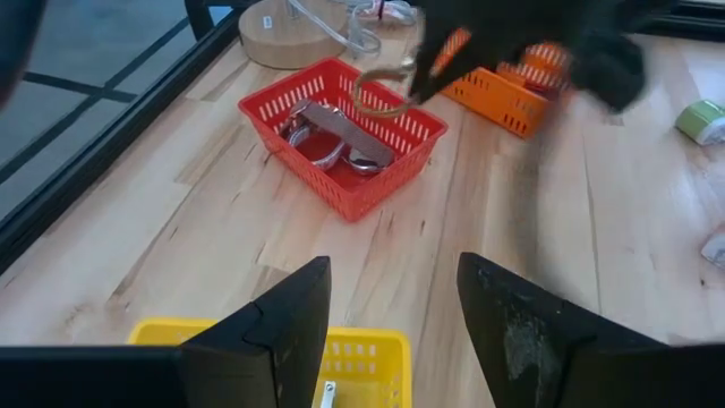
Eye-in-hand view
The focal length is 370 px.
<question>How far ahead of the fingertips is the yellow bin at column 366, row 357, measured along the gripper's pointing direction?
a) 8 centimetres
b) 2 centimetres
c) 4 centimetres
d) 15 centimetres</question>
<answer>a</answer>
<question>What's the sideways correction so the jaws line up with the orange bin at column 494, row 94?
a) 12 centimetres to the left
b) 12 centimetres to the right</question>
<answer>b</answer>
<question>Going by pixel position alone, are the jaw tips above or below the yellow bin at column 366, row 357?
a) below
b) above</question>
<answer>b</answer>
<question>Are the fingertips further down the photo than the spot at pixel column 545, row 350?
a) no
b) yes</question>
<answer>a</answer>
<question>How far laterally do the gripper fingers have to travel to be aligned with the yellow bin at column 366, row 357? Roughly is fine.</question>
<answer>1 centimetre to the left</answer>
